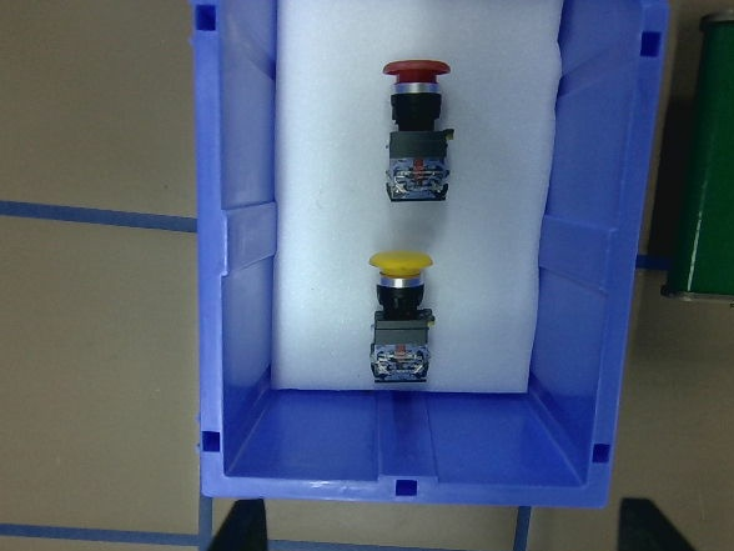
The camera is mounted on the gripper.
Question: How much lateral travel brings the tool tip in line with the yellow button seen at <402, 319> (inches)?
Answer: left: 0.6

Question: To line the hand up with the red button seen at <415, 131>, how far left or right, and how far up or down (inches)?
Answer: left: 0.3; up: 5.3

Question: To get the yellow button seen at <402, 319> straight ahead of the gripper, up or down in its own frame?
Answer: up

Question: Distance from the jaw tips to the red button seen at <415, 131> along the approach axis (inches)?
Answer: 7.2

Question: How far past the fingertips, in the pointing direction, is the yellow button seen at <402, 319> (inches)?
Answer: 7.6

